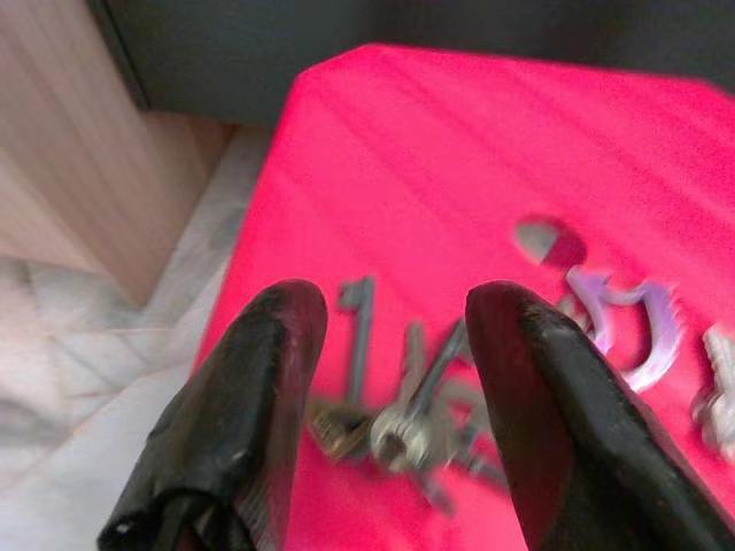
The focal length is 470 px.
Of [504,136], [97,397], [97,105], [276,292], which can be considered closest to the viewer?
[276,292]

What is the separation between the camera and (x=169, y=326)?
2.134 ft

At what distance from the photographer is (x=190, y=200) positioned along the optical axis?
0.734m

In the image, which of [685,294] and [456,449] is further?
[685,294]

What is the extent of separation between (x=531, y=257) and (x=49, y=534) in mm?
604

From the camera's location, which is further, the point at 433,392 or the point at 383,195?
the point at 383,195

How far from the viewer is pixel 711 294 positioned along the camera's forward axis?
178mm

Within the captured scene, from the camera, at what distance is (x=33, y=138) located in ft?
1.384

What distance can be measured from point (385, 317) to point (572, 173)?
11.6cm

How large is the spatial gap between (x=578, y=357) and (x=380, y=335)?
103 mm

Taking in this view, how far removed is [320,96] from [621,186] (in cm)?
15.1

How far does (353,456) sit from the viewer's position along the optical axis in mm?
140

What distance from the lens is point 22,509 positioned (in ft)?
1.734

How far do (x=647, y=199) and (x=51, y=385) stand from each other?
2.271 feet

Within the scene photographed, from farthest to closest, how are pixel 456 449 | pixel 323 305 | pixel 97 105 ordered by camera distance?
pixel 97 105
pixel 456 449
pixel 323 305

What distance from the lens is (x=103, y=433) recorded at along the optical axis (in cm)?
57.1

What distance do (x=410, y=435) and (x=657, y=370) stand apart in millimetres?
89

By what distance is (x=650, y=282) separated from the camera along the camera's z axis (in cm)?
18.1

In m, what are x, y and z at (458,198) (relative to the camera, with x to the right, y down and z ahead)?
(0.040, -0.032, 0.202)

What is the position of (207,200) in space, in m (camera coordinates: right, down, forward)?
(-0.269, -0.121, 0.785)

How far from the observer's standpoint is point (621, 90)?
0.249 metres

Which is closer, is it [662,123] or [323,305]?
[323,305]

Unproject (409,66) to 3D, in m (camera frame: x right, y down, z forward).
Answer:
(0.024, -0.112, 0.253)
